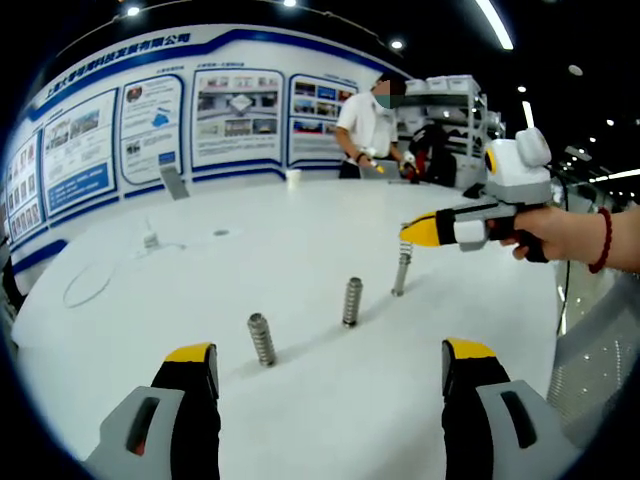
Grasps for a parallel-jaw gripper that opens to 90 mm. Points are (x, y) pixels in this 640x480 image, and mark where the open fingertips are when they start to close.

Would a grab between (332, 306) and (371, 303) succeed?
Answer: Yes

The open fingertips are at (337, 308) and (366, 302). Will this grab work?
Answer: Yes

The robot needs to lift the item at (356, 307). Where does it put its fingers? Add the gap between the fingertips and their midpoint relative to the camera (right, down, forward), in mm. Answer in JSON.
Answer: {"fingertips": [[333, 308], [369, 301]], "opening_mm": 41, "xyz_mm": [27, 61, 210]}

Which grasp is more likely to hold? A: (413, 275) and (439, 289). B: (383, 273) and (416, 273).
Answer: B

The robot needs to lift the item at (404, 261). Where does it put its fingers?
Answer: [[388, 269], [414, 282]]

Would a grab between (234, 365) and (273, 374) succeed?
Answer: No

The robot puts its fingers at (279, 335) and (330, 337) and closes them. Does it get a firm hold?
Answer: No

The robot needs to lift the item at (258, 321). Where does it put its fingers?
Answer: [[232, 343], [294, 339]]

